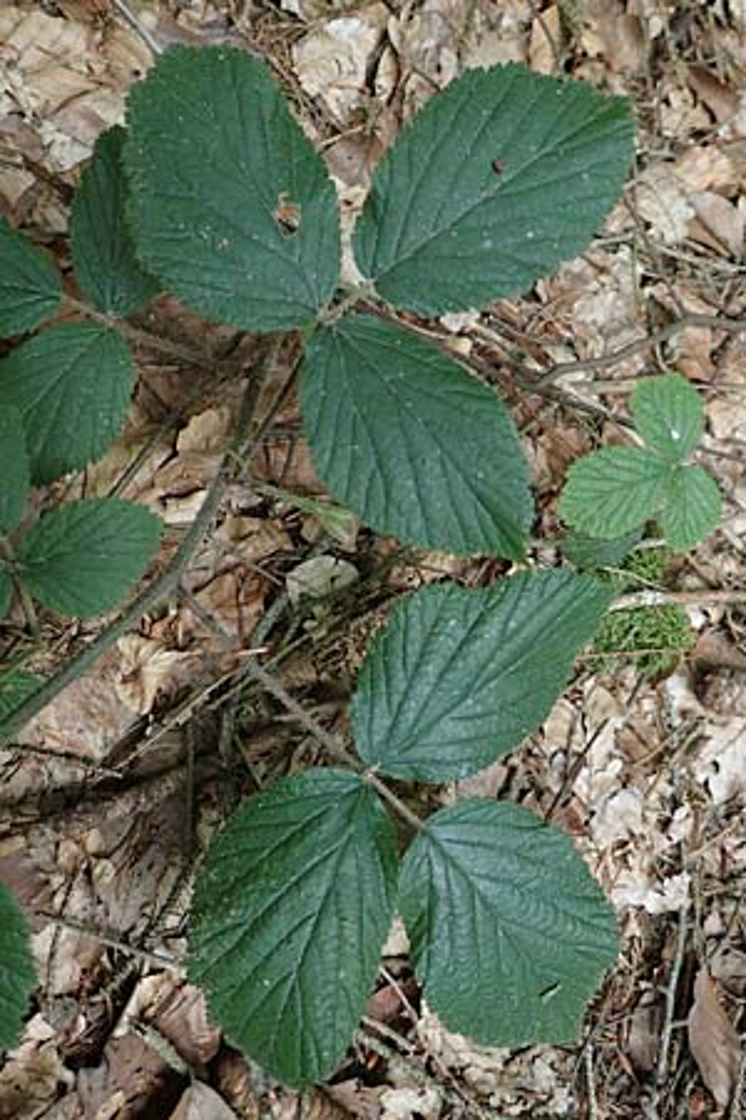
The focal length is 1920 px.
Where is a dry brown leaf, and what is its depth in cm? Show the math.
Pixel: (187, 1021)
Endpoints: (165, 981), (207, 1061)
Span in the image = √((207 - 165)² + (1061 - 981)²) = 90 px
Actual span ≈ 2.2 cm
Distance from the camera = focal length × actual span / span in the image = 1920 × 2.2 / 90 = 46.9 cm
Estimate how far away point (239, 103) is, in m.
0.385
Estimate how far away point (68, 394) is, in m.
0.413
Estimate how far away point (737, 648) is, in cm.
53.9
